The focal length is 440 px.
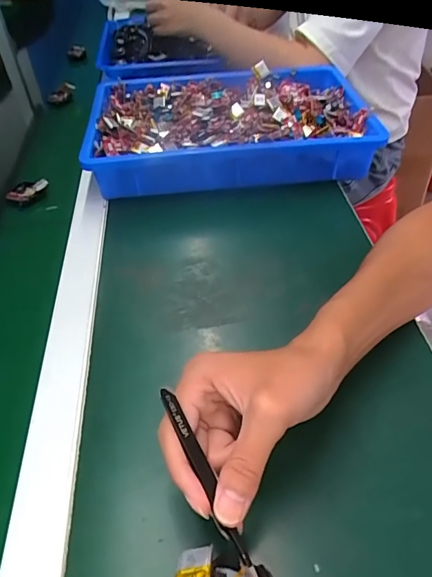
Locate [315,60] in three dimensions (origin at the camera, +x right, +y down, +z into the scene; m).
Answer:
(0.173, -0.397, 0.760)

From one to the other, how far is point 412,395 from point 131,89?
0.581 metres

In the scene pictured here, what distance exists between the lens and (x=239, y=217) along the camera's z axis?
530 millimetres

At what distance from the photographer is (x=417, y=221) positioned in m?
0.405

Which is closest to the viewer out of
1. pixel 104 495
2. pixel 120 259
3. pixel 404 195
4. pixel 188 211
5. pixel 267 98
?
pixel 104 495

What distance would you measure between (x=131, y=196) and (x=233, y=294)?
0.206 meters

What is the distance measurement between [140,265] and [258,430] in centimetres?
27.2

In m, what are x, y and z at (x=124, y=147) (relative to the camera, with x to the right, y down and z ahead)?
(-0.117, -0.180, 0.560)

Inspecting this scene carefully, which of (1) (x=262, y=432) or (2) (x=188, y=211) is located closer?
(1) (x=262, y=432)

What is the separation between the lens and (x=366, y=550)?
27.8 centimetres

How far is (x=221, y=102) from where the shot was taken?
1.997 feet

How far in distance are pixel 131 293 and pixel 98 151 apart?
21.3 centimetres

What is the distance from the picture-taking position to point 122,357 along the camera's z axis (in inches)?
15.48

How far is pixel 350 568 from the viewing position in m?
0.271

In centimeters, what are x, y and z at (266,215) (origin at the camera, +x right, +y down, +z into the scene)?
(6.2, -9.0, 53.4)

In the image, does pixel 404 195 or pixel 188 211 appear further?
pixel 404 195

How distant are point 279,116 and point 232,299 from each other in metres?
0.293

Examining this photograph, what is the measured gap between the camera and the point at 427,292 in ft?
1.259

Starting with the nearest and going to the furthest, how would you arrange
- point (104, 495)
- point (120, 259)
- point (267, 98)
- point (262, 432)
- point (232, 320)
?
point (262, 432), point (104, 495), point (232, 320), point (120, 259), point (267, 98)

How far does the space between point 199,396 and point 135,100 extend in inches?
20.27

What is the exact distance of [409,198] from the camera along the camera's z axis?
1.418m

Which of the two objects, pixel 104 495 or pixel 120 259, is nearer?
pixel 104 495

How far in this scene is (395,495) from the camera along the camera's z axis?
301 millimetres
